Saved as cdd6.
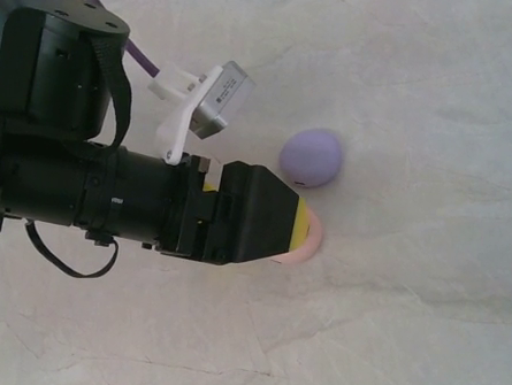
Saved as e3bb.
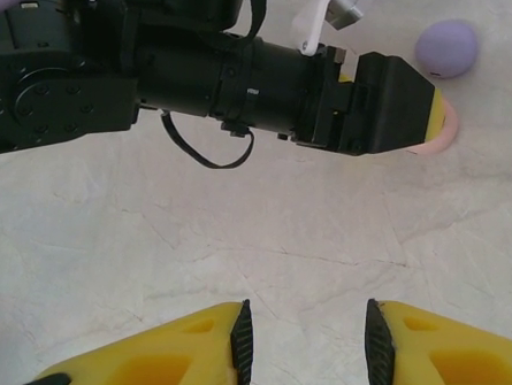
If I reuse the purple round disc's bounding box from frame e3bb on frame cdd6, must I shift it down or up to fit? down
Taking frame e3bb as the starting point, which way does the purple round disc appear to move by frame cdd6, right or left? left
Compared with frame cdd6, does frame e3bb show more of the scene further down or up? down
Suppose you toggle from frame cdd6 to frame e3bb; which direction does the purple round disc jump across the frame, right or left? right
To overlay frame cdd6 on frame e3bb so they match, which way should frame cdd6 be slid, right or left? right
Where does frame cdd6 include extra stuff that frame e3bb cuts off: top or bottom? top
